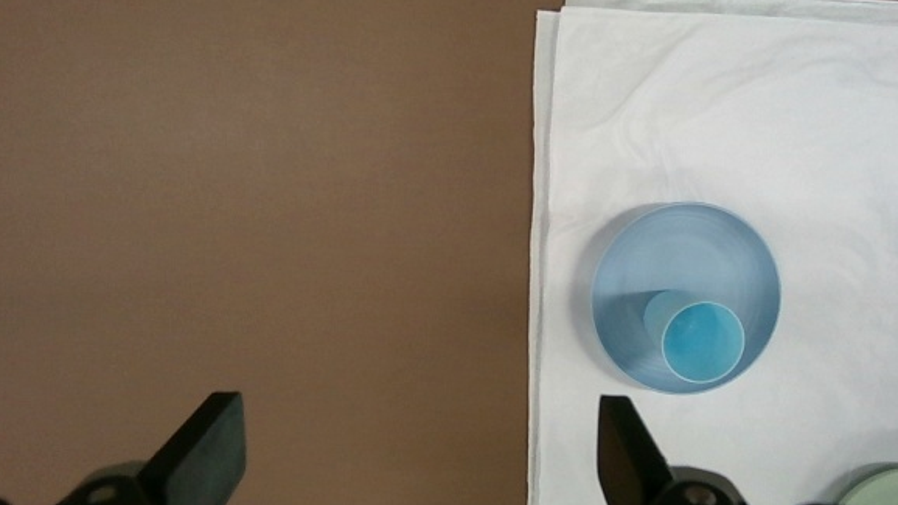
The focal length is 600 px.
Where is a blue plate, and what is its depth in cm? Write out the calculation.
Position in the image: (696, 249)
Opposite edges: (685, 204), (685, 392)
Span in pixels = 392 - 204 = 188 px
True span ≈ 19.6 cm
Distance = focal length * true span / span in pixels = 600 * 19.6 / 188 = 62.6 cm
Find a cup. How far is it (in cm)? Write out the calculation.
Position in the image: (696, 334)
Opposite edges: (671, 291), (723, 375)
Span in pixels = sqrt((723 - 671)^2 + (375 - 291)^2) = 99 px
True span ≈ 9.1 cm
Distance = focal length * true span / span in pixels = 600 * 9.1 / 99 = 55.2 cm
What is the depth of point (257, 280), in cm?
61.6
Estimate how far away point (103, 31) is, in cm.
59.6
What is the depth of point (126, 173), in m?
0.60
